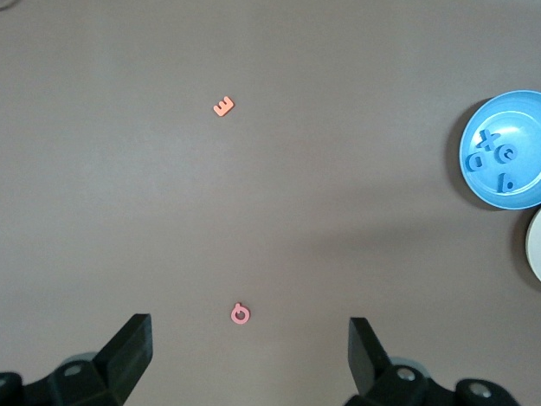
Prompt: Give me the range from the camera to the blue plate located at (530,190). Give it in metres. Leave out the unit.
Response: 0.575

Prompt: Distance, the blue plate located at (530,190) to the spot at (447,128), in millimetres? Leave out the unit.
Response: 179

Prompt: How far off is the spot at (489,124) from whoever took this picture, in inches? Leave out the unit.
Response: 22.5

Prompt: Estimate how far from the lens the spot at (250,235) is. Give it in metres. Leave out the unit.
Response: 0.598

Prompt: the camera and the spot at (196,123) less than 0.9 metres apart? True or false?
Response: true

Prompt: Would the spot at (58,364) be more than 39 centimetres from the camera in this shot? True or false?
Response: true

